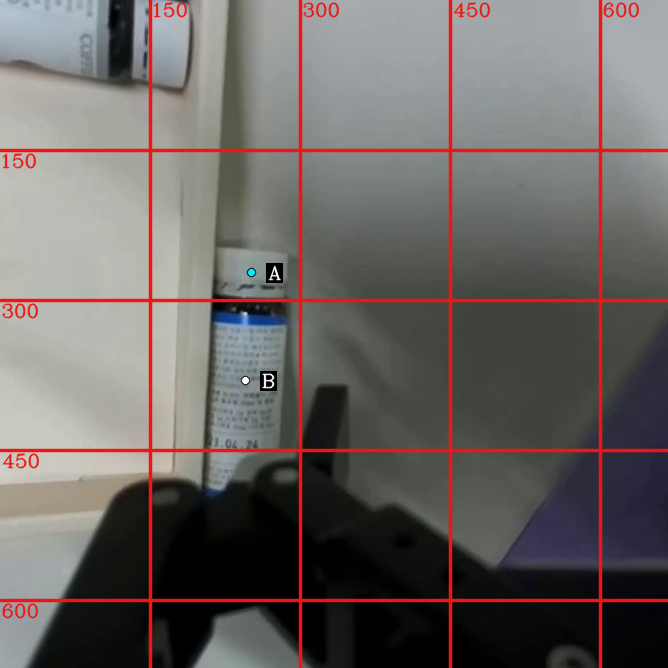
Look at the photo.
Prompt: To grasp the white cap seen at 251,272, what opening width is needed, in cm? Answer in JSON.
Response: {"result_cm": 1.5}

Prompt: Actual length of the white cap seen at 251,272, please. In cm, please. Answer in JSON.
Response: {"result_cm": 2.1}

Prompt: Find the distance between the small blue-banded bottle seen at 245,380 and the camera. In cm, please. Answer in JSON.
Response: {"result_cm": 20.6}

